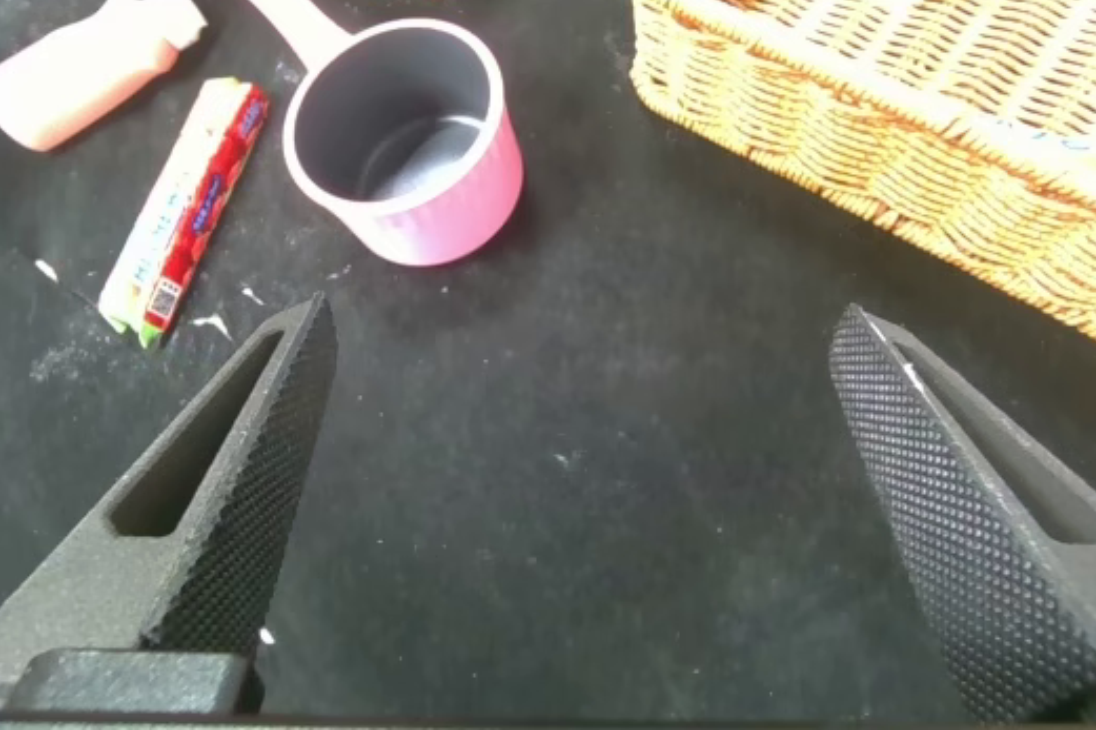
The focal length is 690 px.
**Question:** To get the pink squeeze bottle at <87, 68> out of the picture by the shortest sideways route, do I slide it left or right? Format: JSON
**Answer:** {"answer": "left"}

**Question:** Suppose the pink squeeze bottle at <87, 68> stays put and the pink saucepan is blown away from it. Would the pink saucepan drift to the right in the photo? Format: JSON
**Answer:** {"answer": "yes"}

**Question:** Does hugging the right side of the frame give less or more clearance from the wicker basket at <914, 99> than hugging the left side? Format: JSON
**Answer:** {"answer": "less"}

